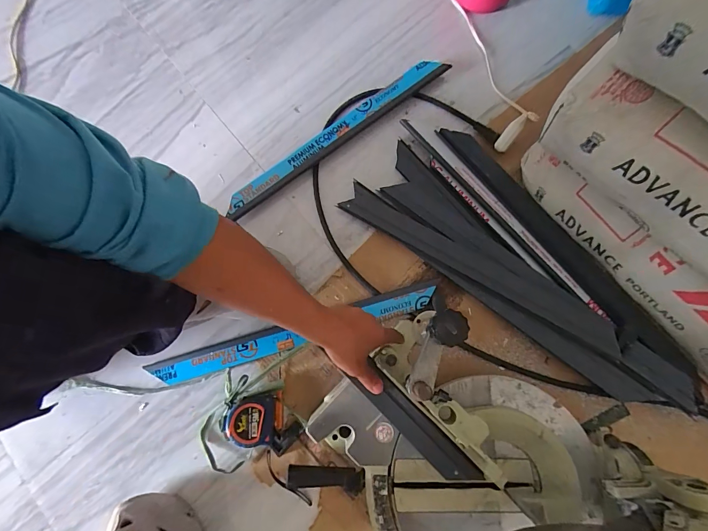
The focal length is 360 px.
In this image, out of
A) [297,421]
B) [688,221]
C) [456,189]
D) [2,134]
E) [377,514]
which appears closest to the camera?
[2,134]

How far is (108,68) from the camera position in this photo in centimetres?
71.2

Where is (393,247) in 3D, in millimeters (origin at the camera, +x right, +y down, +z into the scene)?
(69, -32, 620)

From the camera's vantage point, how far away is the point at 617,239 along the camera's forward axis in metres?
0.519

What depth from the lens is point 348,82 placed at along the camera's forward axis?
0.682 metres

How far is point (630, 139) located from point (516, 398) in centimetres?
35.1

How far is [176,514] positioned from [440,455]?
39.4 centimetres

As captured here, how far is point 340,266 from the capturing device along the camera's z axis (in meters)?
0.604

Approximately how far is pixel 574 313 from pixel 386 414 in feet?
1.054

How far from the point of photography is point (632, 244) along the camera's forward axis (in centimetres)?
50.8

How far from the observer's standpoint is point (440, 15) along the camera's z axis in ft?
2.348

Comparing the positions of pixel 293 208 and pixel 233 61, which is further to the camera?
pixel 233 61

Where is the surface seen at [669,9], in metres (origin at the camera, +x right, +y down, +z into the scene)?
(0.284, -0.230, 0.321)

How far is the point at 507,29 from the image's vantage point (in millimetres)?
708

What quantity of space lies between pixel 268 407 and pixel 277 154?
433 millimetres

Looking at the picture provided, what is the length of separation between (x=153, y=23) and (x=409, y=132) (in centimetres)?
57.6

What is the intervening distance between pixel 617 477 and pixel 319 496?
1.305 feet

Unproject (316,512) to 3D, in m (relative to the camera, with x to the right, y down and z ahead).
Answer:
(-0.056, 0.371, 0.536)

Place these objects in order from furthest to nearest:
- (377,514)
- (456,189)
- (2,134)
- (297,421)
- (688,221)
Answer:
(456,189) > (297,421) > (377,514) > (688,221) > (2,134)

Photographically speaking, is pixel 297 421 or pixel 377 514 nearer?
pixel 377 514

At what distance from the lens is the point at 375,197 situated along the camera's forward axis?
612 mm

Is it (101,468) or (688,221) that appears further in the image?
(101,468)

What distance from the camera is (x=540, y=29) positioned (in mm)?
717
